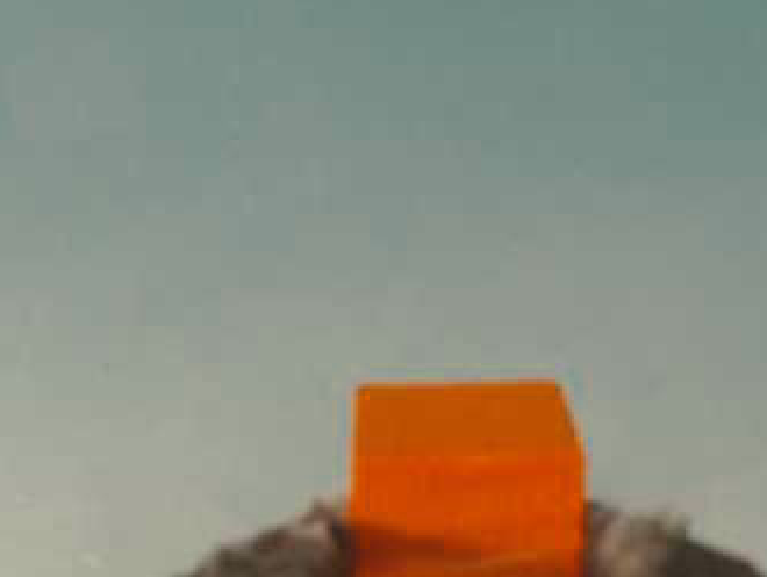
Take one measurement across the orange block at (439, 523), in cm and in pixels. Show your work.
Actual size ≈ 2.2 cm
Opposite edges: (352, 523), (582, 523)
Size in the image = 582 − 352 = 230 px
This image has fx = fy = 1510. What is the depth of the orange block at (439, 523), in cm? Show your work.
Depth = focal length × actual size ÷ size in the image = 1510 × 2.2 ÷ 230 = 14.4 cm
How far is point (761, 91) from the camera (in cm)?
29.4
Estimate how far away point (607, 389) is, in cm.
31.5
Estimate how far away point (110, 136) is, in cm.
29.7
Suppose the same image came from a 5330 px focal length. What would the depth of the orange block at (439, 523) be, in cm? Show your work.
Depth = focal length × actual size ÷ size in the image = 5330 × 2.2 ÷ 230 = 51.0 cm
